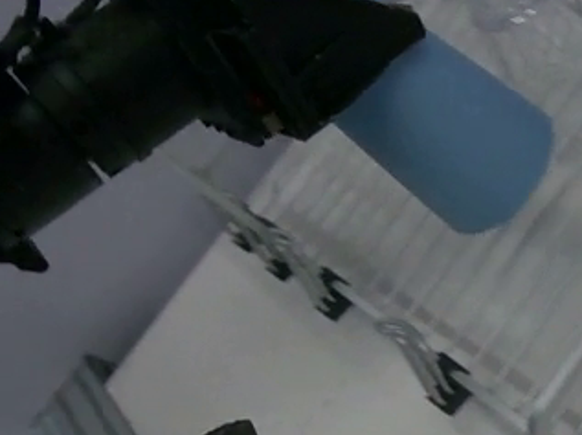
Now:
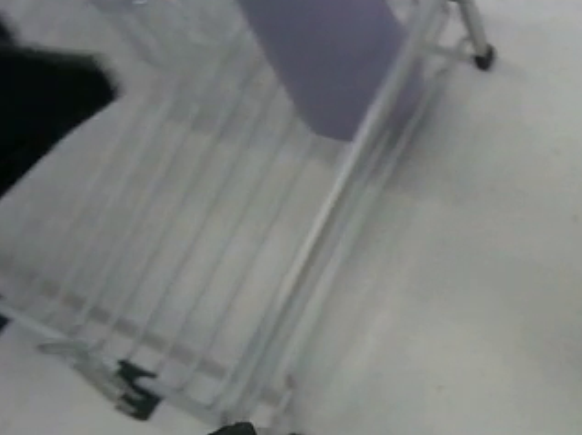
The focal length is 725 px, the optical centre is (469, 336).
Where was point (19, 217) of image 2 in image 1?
[371, 222]
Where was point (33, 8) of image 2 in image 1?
hidden
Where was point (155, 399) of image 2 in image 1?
[464, 395]
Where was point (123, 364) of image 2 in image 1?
[442, 356]
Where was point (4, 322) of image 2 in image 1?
[347, 305]
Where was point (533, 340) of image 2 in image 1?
out of view
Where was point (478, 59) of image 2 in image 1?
out of view
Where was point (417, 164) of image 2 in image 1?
out of view
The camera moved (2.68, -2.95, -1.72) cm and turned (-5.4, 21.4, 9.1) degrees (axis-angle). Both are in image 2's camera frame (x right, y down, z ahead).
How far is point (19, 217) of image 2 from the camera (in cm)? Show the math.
In image 1: (371, 222)
Lens distortion: too large to triangulate
Depth by eye: about 55.6 cm
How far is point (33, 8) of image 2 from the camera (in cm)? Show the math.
In image 1: hidden, so can't triangulate
Depth by eye: about 60.8 cm
